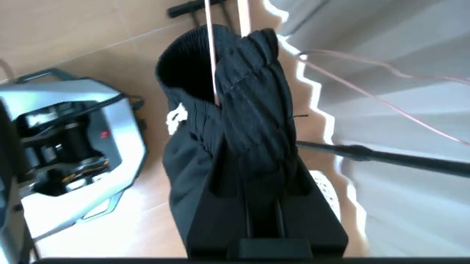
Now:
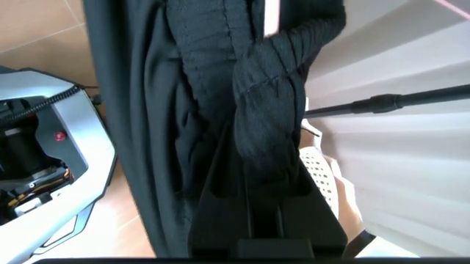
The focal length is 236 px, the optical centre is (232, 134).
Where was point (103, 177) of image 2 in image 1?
[133, 170]
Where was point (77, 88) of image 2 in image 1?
[122, 96]
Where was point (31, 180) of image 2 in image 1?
[80, 165]
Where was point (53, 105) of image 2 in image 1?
[103, 108]
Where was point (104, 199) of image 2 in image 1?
[133, 188]
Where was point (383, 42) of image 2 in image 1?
[398, 82]
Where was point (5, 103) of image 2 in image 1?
[69, 103]
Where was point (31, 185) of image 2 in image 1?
[80, 168]
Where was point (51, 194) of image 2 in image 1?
[93, 178]
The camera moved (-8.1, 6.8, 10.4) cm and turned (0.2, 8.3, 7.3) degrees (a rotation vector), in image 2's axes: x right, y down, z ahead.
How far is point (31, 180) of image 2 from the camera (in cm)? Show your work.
In image 1: (80, 165)
Lens distortion: small
Corrected for the turn = (80, 165) rotated by (-0.2, -8.3, -7.3) degrees = (32, 193)
Shift in y = 193 - 180 = 13 px
Pixels from centre = 193 - 134 = 59 px
Depth = (focal length · move down - pixels from centre · move ahead) / shift = (236 · 6.8 - 59 · 10.4) / 13 = (1604.8 - 613.6) / 13 = 991.2 / 13 = 76.2 cm
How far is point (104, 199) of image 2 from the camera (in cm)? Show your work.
In image 1: (133, 188)
Lens distortion: small
Corrected for the turn = (133, 188) rotated by (-0.2, -8.3, -7.3) degrees = (98, 208)
Shift in y = 208 - 199 = 9 px, too small to triangulate
Estimated depth ≈ 103.2 cm
